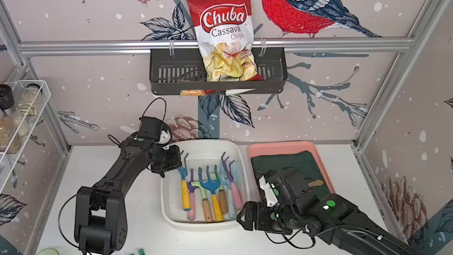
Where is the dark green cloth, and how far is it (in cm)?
(291, 166), 115.0 cm
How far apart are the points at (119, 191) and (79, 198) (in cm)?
7.8
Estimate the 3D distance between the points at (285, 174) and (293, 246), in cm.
17.7
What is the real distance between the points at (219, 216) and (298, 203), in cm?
42.0
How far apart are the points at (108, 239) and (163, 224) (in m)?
0.34
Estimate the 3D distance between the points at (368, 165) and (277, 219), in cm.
75.7
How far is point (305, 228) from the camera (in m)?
0.57
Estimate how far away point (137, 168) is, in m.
0.74
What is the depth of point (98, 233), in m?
0.62
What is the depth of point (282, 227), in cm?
67.1
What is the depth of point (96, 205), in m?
0.65
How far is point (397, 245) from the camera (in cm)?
48.6
